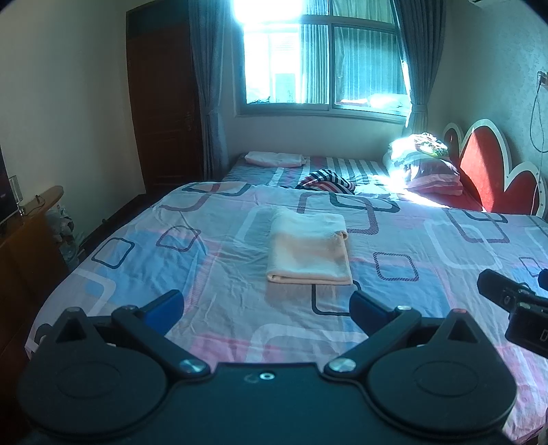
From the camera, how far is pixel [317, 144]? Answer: 88.5 in
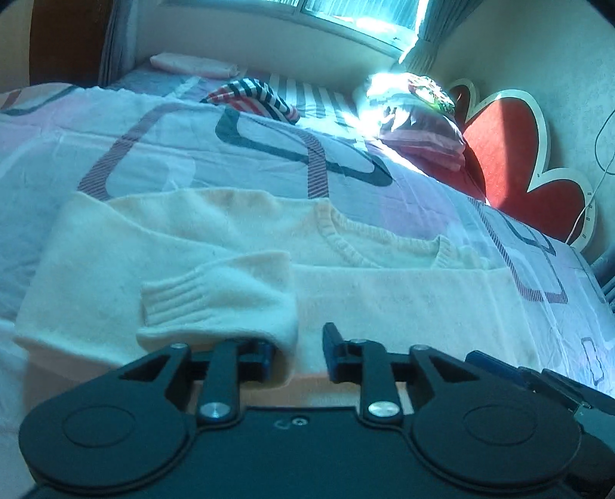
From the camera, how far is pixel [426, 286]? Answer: 10.0 in
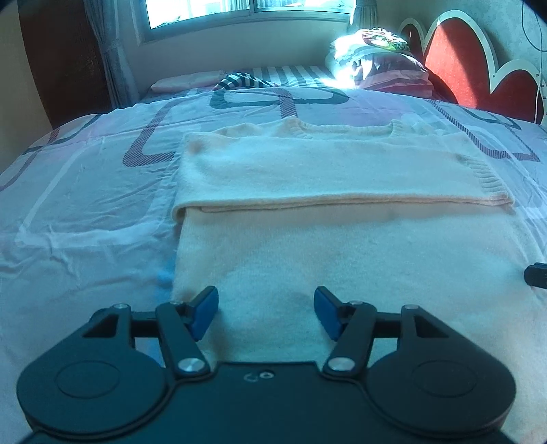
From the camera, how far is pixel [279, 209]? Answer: 8.4 in
